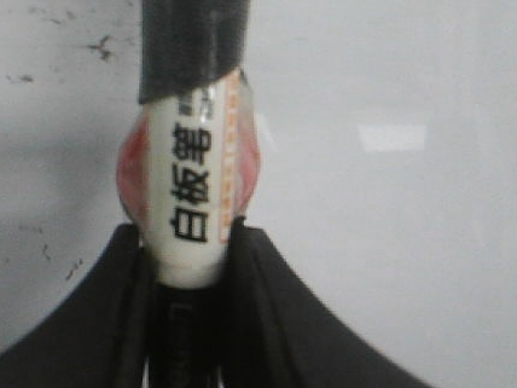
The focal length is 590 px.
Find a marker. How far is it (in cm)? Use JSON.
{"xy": [187, 167], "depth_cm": 10.2}
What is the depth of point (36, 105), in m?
0.170
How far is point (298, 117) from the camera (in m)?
0.177
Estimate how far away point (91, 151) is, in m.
0.181
